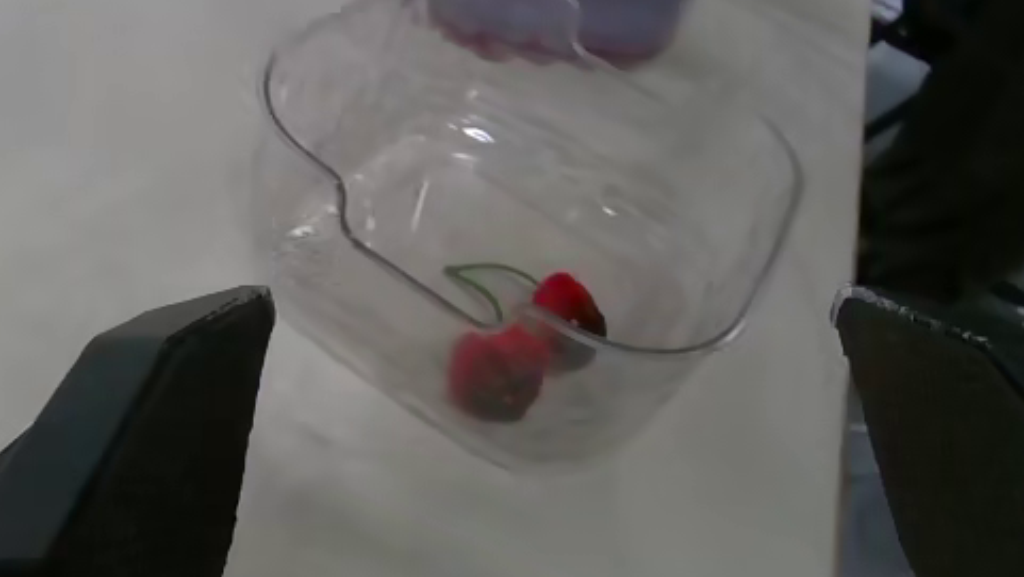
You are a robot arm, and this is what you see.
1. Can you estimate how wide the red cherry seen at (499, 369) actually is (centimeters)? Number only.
3.0
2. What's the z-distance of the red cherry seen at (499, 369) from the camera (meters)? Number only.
0.266
